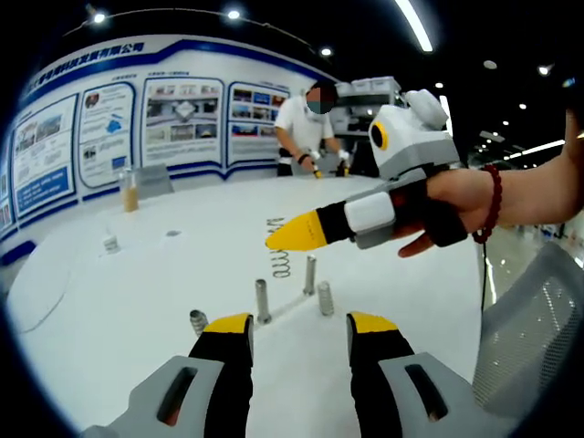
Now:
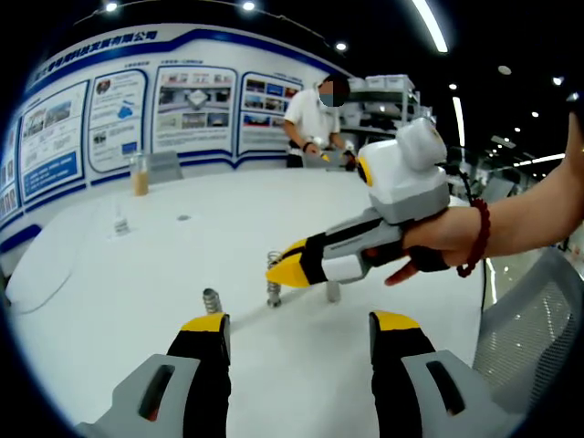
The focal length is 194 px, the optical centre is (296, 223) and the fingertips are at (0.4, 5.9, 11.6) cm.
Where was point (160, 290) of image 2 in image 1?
[151, 310]
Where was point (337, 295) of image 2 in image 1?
[330, 308]
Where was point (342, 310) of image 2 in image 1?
[335, 322]
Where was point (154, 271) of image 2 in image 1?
[145, 290]
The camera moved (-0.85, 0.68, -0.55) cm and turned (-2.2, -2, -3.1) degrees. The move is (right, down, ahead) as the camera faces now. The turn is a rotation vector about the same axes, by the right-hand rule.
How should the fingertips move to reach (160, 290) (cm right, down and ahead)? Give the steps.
Match in image 1: (151, 310)
Lens distortion: too large to triangulate
Depth ≈ 20.5 cm
Right of the camera ≈ -18.6 cm
Down from the camera ≈ 9.1 cm
Offset = (right, down, depth) - fingertips = (-18.6, 9.1, 20.5) - (0.4, 5.9, 11.6) = (-19.0, 3.2, 8.9) cm
Between the fingers? no
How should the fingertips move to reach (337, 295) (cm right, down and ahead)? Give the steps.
Match in image 1: (330, 308)
Lens distortion: small
Without the rotation = (330, 308) rotated by (2.2, 2, 3.1) degrees = (332, 302)
Parallax in y = 302 - 295 = 7 px, too small to triangulate
Depth ≈ 23.1 cm
Right of the camera ≈ 5.2 cm
Down from the camera ≈ 9.1 cm
Offset = (right, down, depth) - fingertips = (5.2, 9.1, 23.1) - (0.4, 5.9, 11.6) = (4.8, 3.2, 11.5) cm
Between the fingers? no
